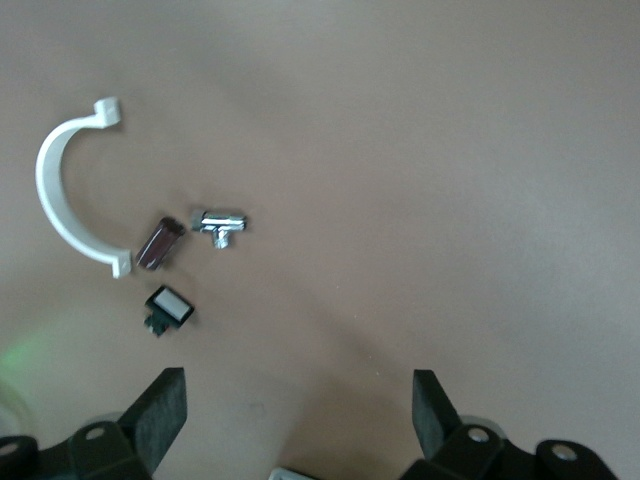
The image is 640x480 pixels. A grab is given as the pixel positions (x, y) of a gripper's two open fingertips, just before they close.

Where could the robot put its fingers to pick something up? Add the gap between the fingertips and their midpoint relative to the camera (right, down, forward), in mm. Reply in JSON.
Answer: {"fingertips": [[220, 204], [222, 251]], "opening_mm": 57, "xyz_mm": [-114, -18, 436]}

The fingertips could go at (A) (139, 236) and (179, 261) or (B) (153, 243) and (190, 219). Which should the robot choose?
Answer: A

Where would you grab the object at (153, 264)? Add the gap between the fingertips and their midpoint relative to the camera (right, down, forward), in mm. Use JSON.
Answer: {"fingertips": [[147, 229], [181, 255]], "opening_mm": 48, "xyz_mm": [-184, -2, 449]}

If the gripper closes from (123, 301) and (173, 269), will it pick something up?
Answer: No

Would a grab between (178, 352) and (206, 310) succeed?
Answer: No

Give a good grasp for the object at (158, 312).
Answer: [[153, 276], [184, 331]]

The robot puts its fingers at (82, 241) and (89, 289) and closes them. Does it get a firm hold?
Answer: No

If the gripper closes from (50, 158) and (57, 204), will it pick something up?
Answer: No

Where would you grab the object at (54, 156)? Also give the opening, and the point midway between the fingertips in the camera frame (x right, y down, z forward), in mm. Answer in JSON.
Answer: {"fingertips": [[32, 179], [75, 184]], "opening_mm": 54, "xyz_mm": [-310, -72, 442]}

